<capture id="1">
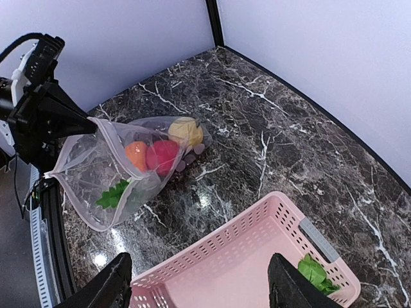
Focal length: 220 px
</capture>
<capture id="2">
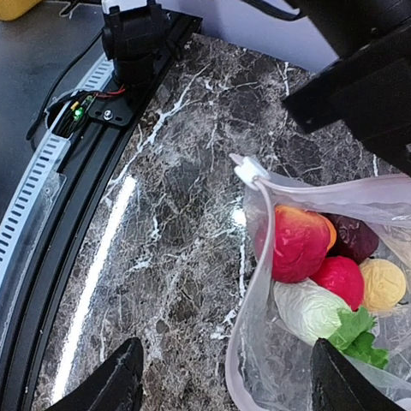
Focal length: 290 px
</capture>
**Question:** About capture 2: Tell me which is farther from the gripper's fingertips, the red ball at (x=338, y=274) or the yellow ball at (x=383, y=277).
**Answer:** the yellow ball

